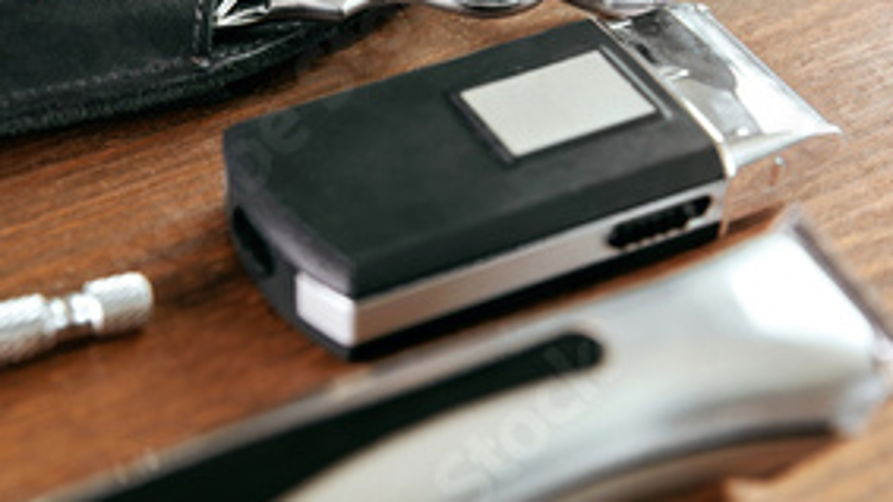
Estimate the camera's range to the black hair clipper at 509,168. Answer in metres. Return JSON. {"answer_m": 0.403}
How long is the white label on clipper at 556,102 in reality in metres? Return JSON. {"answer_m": 0.028}
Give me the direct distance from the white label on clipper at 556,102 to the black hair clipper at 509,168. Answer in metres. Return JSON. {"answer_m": 0.018}
